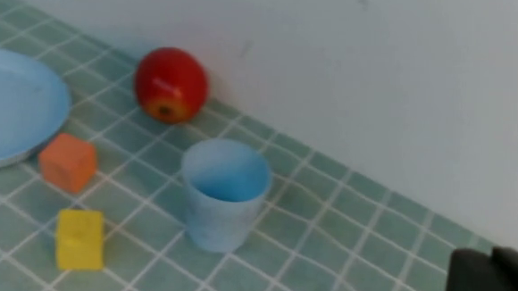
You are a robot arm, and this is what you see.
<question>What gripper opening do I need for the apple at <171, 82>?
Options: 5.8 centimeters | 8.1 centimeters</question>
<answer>8.1 centimeters</answer>
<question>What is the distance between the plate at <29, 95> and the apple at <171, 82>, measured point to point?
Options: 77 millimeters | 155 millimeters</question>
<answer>155 millimeters</answer>
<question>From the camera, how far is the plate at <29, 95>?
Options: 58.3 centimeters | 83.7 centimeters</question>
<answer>58.3 centimeters</answer>
